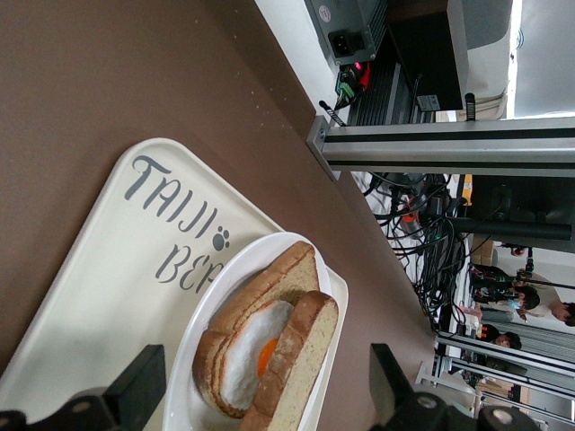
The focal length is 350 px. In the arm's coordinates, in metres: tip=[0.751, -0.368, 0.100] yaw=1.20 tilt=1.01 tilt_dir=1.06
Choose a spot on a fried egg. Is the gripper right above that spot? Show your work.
Fried egg: at (248, 354)
Going straight down, the gripper lands at: (134, 301)
Offset right in the picture ≈ 0.069 m
Offset up in the picture ≈ -0.063 m
Picture right, in the arm's axes = (cos(yaw), sin(yaw)) = (cos(1.20), sin(1.20)) = (0.362, 0.932)
Picture up, in the arm's axes = (-sin(yaw), cos(yaw)) = (-0.932, 0.362)
Move = offset right × picture right + offset up × picture up = 0.069 × (0.362, 0.932) + (-0.063) × (-0.932, 0.362) = (0.084, 0.042) m
Goal = tip + move = (0.751, -0.368) + (0.084, 0.042) = (0.835, -0.326) m
Length of the move = √(0.084² + 0.042²) = 0.094 m
Lined up (within 0.02 m)? 0.094 ≥ 0.02, so no
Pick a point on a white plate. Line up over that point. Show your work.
White plate: at (186, 412)
Going straight down, the gripper lands at: (134, 301)
Offset right in the picture ≈ 0.031 m
Offset up in the picture ≈ -0.104 m
Picture right, in the arm's axes = (cos(yaw), sin(yaw)) = (cos(1.20), sin(1.20)) = (0.362, 0.932)
Picture up, in the arm's axes = (-sin(yaw), cos(yaw)) = (-0.932, 0.362)
Move = offset right × picture right + offset up × picture up = 0.031 × (0.362, 0.932) + (-0.104) × (-0.932, 0.362) = (0.108, -0.009) m
Goal = tip + move = (0.751, -0.368) + (0.108, -0.009) = (0.859, -0.377) m
Length of the move = √(0.108² + (-0.009)²) = 0.108 m
Lined up before the move (within 0.02 m)? 0.108 ≥ 0.02, so no
